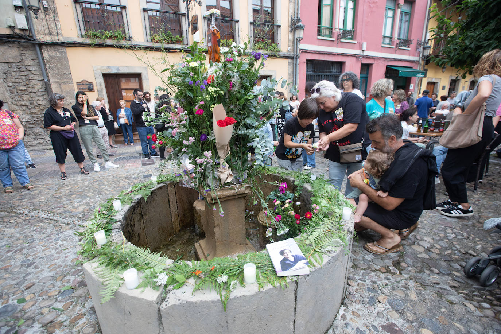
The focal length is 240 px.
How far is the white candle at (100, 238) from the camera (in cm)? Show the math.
Edges: (98, 230), (103, 245)
Physical size ≈ 10.3 cm
Apparent size = √((103 - 98)² + (245 - 230)²) = 16 px
Depth = focal length · physical size / apparent size = 240 · 10.3 / 16 = 154.5 cm
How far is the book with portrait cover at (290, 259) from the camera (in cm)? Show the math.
Edges: (281, 240), (295, 275)
Physical size ≈ 23.3 cm
Apparent size = √((295 - 281)² + (275 - 240)²) = 38 px
Depth = focal length · physical size / apparent size = 240 · 23.3 / 38 = 147.2 cm
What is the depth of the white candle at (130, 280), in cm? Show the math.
Edges: (128, 269), (134, 288)
Physical size ≈ 11.4 cm
Apparent size = √((134 - 128)² + (288 - 269)²) = 20 px
Depth = focal length · physical size / apparent size = 240 · 11.4 / 20 = 136.8 cm
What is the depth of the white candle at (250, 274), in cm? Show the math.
Edges: (249, 262), (249, 283)
Physical size ≈ 11.8 cm
Apparent size = 283 - 262 = 21 px
Depth = focal length · physical size / apparent size = 240 · 11.8 / 21 = 134.9 cm
